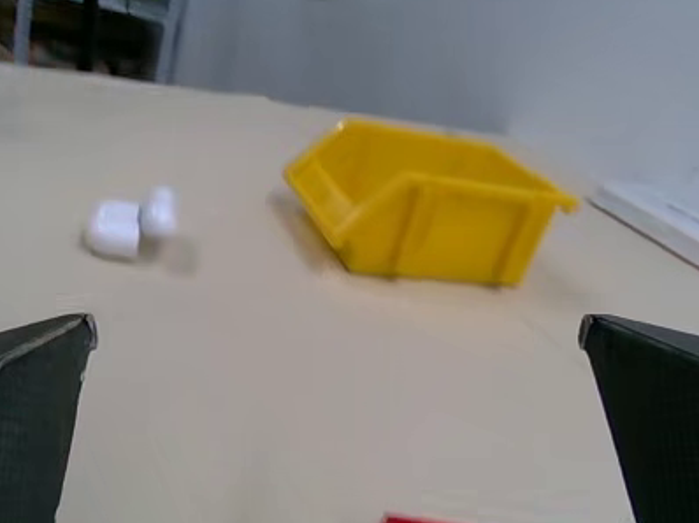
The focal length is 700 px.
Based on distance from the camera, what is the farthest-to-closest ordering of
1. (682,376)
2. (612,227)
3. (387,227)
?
(612,227) > (387,227) > (682,376)

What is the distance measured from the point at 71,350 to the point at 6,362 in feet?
0.07

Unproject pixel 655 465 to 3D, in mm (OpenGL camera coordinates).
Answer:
(36, -24, -84)

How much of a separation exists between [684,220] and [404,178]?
19.60 inches

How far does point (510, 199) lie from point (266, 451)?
0.860 ft

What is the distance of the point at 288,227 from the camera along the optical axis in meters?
0.51

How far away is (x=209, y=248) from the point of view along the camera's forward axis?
0.44m

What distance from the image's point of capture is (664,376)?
0.08 meters

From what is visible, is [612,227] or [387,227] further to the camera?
[612,227]

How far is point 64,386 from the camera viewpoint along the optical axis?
0.09 meters

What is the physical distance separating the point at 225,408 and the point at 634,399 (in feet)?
0.76

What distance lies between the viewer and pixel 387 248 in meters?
0.46

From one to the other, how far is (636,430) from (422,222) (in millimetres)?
365

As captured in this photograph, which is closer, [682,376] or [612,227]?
[682,376]

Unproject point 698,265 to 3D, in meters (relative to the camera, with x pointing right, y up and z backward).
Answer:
(0.355, -0.005, -0.731)

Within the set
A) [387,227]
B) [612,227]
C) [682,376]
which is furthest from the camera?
[612,227]

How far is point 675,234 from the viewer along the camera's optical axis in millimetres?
761

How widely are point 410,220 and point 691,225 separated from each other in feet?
1.57

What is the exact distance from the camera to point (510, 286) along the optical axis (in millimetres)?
520

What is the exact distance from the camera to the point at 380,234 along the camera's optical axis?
0.45m

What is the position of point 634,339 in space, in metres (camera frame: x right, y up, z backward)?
(0.036, -0.010, -0.090)

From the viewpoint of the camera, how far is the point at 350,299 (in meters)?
0.43
